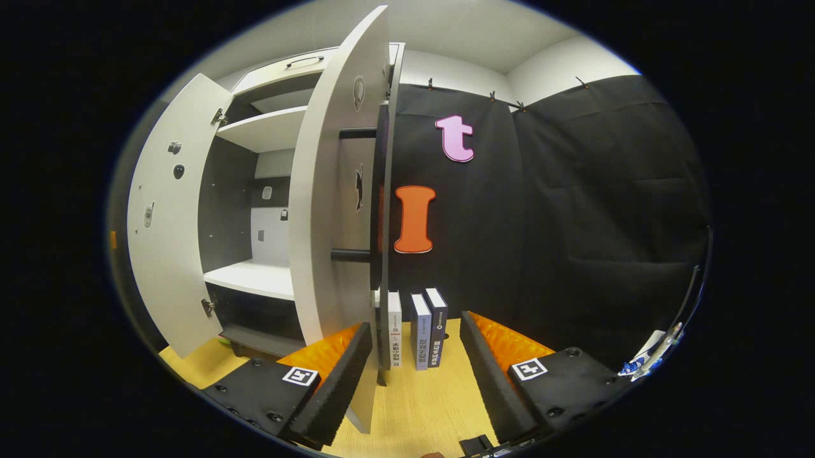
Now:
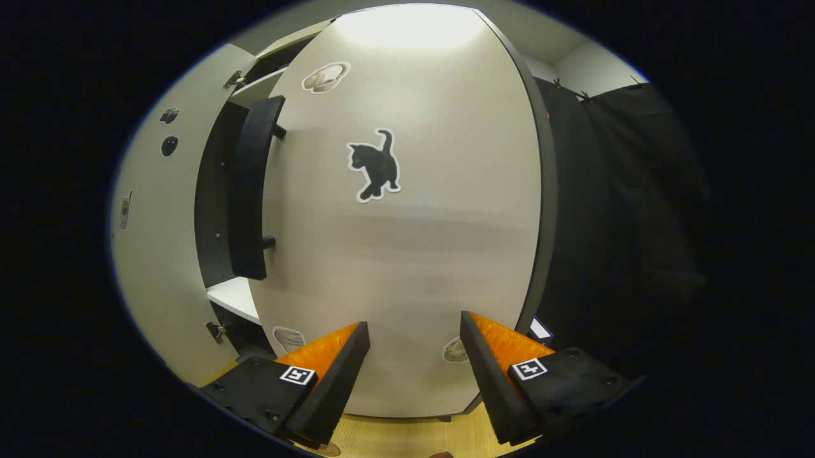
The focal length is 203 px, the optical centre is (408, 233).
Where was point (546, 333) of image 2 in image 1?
[446, 307]
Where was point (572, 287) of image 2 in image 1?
[498, 278]
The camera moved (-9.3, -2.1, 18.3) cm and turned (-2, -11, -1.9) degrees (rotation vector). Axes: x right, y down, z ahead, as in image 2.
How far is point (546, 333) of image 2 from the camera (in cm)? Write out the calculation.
In image 1: (446, 307)
Lens distortion: too large to triangulate
Depth ≈ 29.0 cm
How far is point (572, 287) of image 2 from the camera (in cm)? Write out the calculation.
In image 1: (498, 278)
Lens distortion: too large to triangulate
Depth ≈ 60.3 cm
